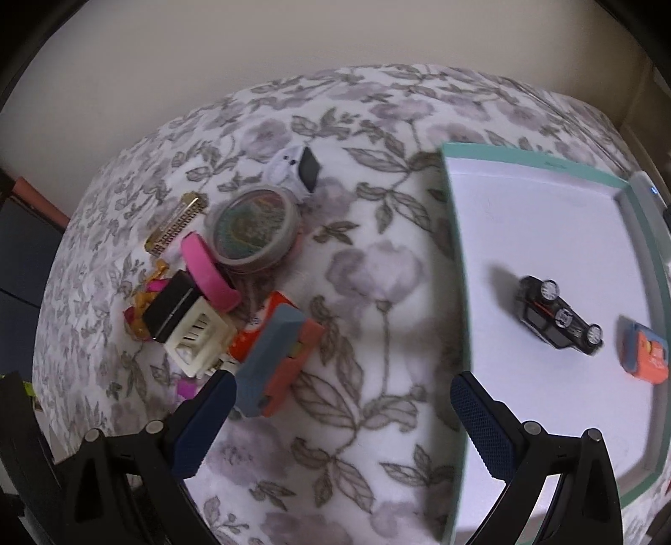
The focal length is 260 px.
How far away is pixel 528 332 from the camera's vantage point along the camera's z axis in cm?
13.1

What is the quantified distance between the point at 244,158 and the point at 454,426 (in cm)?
31.5

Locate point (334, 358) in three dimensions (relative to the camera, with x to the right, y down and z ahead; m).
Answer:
(-0.001, 0.054, 0.157)

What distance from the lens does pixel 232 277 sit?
197mm

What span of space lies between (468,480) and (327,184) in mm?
244

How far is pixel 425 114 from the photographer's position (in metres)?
0.231

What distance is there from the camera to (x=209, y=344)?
156 millimetres

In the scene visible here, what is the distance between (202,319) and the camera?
16.0 cm

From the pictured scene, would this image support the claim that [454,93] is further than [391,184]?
Yes

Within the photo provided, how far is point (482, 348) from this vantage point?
0.136 m

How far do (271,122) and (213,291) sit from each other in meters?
0.234

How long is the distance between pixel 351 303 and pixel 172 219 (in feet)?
0.659

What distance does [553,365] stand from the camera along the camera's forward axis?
0.118m

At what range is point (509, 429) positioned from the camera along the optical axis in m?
0.056

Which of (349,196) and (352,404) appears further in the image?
(349,196)

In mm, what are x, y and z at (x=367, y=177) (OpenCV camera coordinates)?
(27, -81, 209)

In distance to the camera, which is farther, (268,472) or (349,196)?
(349,196)
